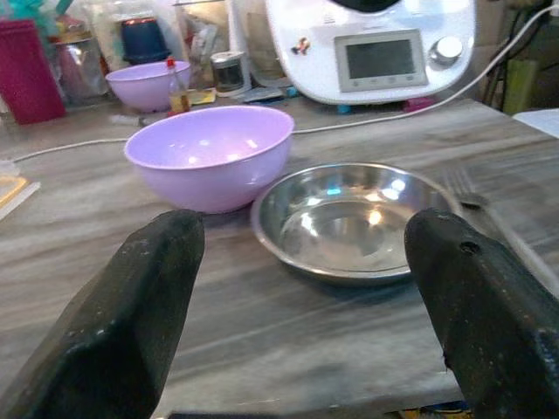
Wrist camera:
- camera proximity the spot at (x=398, y=60) vs the spot at (x=175, y=337): The spot at (x=175, y=337).
- farther from lens, the spot at (x=420, y=197) or the spot at (x=542, y=262): The spot at (x=420, y=197).
- distance from camera to the spot at (x=402, y=209): 0.26 m.
- the spot at (x=251, y=60) range from camera: 0.64 m.
